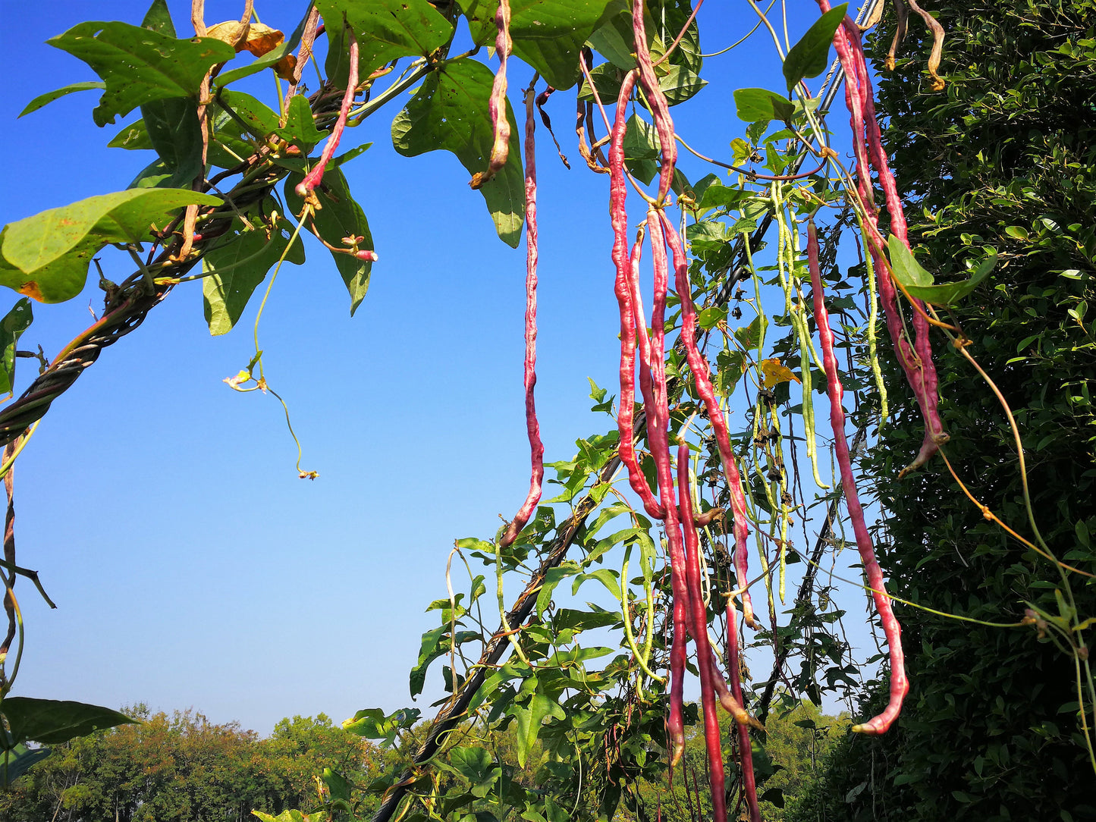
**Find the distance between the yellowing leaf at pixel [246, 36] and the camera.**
24.2 inches

